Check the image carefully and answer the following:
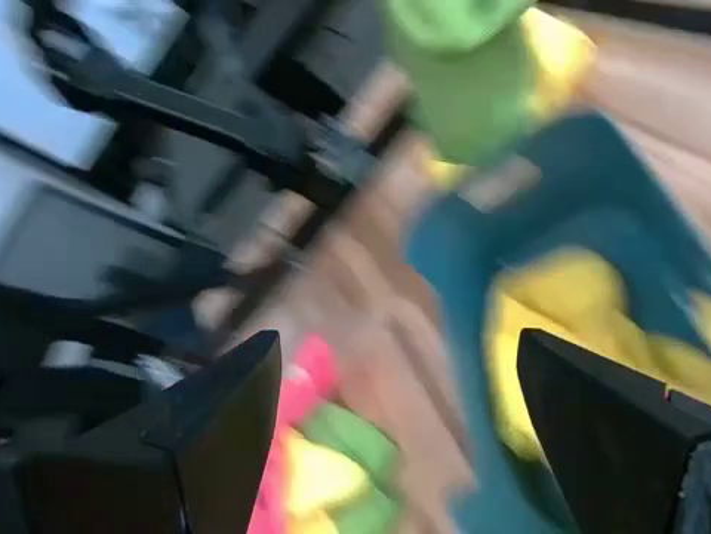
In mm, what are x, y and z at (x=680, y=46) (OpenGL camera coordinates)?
(301, 204, -441)

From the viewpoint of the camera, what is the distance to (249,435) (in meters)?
0.085

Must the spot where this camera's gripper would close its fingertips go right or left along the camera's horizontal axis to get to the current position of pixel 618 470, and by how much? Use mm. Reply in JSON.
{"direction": "right", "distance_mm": 28}

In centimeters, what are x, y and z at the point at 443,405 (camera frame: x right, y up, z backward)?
(8.4, -13.1, -45.7)

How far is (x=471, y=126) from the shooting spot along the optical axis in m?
0.420

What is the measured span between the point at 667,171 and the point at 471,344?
0.721 ft

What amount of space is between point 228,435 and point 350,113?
82.5 centimetres

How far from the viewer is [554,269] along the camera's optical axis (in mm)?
400

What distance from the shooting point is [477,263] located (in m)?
0.454

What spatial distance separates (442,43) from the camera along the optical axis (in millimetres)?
371

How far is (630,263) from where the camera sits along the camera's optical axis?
384mm

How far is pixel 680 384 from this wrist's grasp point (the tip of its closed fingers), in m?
0.289

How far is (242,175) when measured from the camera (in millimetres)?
1051

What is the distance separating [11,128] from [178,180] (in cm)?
233.8

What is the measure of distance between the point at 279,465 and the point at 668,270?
0.388 meters

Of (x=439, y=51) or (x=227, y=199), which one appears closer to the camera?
(x=439, y=51)

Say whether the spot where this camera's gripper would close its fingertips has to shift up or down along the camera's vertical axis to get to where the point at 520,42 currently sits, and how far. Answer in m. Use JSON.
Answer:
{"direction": "up", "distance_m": 0.199}

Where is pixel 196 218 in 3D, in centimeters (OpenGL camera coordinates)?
(-35.0, 10.6, -106.4)

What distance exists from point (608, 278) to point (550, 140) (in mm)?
116

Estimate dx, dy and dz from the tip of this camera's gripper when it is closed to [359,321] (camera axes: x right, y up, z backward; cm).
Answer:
(-0.7, -4.8, -48.6)

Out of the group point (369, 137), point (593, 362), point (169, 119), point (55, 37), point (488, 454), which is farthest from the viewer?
point (369, 137)

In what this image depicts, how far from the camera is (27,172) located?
9.675 ft

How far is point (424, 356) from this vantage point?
0.498m

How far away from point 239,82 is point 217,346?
0.506m

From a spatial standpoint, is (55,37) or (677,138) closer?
(677,138)

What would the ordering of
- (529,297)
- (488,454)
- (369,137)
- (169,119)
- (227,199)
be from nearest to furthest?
(488,454) < (529,297) < (169,119) < (369,137) < (227,199)

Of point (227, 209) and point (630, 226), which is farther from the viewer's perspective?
point (227, 209)
